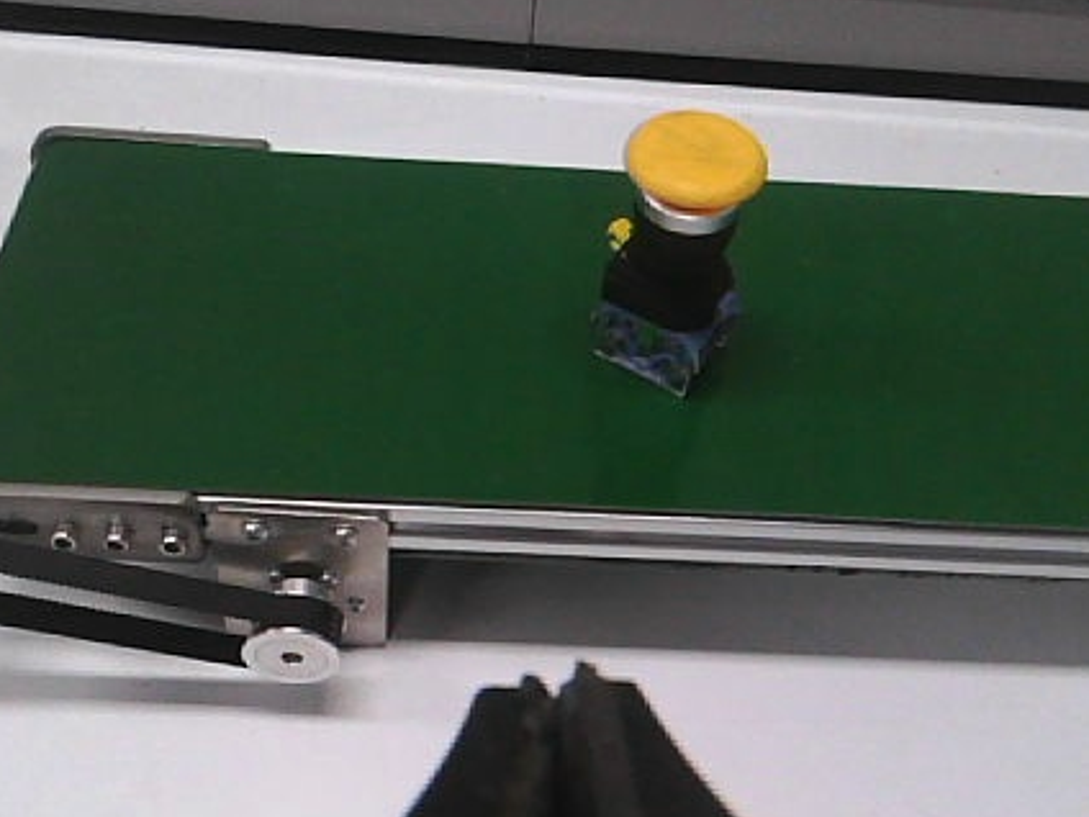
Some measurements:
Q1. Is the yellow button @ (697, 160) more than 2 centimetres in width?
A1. Yes.

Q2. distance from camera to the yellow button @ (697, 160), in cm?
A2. 32.5 centimetres.

